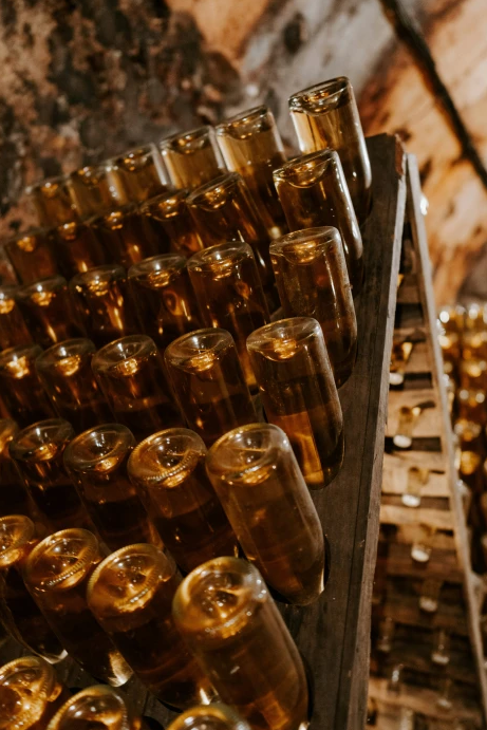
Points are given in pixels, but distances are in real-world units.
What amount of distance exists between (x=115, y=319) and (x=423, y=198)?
735 mm

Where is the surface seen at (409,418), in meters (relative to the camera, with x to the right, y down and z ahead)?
(0.40, 0.13, 1.48)

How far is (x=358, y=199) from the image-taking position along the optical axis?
3.62 ft

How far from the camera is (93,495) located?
0.83m

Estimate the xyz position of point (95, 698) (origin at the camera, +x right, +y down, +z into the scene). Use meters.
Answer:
(-0.14, 0.32, 0.60)

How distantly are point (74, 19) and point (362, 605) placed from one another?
6.65ft

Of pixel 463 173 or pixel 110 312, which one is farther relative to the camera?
pixel 463 173

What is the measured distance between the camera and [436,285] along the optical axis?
3.71 metres

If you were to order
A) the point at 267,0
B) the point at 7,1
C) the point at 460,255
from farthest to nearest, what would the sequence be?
the point at 460,255 > the point at 267,0 > the point at 7,1

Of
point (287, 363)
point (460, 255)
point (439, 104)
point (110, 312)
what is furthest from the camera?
point (460, 255)

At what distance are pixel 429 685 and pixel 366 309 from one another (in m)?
1.11

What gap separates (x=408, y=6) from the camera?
107 inches

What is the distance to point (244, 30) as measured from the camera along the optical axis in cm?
241

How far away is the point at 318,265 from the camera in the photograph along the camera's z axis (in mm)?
831

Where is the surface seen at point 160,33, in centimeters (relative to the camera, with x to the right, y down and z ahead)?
(-30, -119, 222)

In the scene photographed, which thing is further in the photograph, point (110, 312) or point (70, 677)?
point (110, 312)

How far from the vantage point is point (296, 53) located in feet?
8.34

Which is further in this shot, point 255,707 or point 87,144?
point 87,144

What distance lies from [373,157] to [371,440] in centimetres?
64

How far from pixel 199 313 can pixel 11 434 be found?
0.37 metres

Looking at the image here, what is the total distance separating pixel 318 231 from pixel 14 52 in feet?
4.97

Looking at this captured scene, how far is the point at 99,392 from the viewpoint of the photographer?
106 cm

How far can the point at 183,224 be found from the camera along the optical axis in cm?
114
